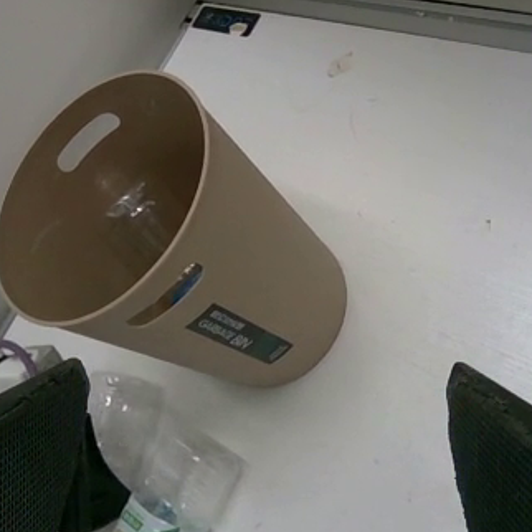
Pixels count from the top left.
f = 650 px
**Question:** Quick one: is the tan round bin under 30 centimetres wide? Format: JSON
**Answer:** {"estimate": true}

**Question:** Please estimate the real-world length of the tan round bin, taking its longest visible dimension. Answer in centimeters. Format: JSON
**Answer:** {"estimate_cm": 27.9}

